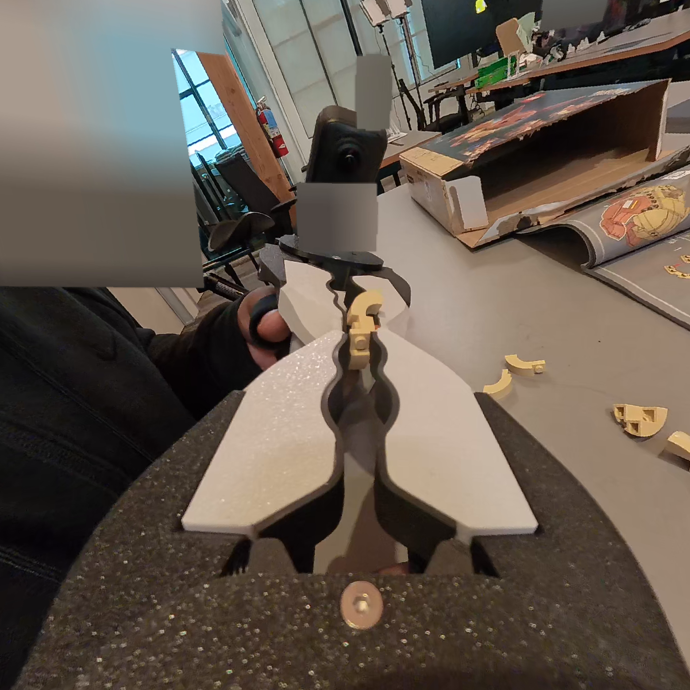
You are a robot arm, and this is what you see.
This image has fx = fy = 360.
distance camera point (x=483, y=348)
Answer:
It's 27.5 centimetres away.
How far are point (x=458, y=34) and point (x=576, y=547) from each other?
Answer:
Just about 575.1 centimetres.
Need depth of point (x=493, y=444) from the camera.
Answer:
I'd estimate 7.8 centimetres.
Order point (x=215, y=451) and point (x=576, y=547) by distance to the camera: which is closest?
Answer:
Going with point (x=576, y=547).
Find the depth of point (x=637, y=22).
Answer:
I'd estimate 250.3 centimetres.
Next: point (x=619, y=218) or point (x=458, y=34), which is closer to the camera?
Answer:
Point (x=619, y=218), it seems.
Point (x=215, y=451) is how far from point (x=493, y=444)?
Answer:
They're about 6.1 centimetres apart.
